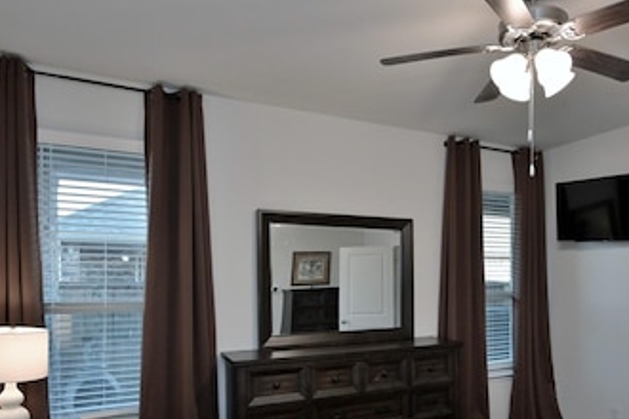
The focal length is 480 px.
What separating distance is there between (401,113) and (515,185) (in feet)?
4.68

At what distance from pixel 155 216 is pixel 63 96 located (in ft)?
2.73

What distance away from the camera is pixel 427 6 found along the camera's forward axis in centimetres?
223

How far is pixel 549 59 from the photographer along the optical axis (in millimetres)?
1785

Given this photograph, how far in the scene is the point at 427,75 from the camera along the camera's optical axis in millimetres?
2920

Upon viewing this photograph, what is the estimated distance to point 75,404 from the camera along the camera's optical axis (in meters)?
3.05

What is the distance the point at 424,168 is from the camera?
400cm

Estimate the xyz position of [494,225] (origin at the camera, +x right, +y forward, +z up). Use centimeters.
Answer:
(165, 421, -15)

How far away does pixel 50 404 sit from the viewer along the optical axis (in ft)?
9.80

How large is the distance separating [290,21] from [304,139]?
1.25 metres

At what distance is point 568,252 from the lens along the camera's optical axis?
158 inches

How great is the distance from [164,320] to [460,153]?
2.60 m

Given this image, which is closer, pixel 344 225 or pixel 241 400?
pixel 241 400

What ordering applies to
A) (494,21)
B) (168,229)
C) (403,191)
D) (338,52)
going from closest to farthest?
1. (494,21)
2. (338,52)
3. (168,229)
4. (403,191)

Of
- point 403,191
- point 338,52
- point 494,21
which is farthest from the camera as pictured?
point 403,191

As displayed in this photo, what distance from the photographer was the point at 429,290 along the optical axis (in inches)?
152

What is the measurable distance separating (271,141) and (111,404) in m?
1.99

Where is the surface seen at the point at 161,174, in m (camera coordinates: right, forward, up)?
(-0.90, 3.26, 0.18)

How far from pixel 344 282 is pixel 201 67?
167 centimetres

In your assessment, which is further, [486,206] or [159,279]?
[486,206]

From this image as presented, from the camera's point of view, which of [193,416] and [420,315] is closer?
[193,416]

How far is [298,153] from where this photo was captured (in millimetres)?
3655

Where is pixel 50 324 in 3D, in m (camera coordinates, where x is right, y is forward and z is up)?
(-1.51, 3.09, -0.71)
